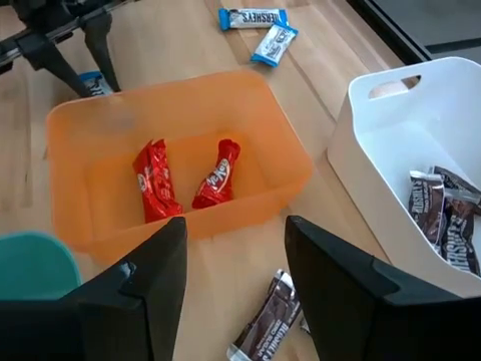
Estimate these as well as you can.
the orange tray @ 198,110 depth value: 31.0 centimetres
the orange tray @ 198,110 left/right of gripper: Left
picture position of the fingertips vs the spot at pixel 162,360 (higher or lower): Higher
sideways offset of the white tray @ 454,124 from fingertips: Right 22.6 centimetres
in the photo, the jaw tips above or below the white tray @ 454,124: Below
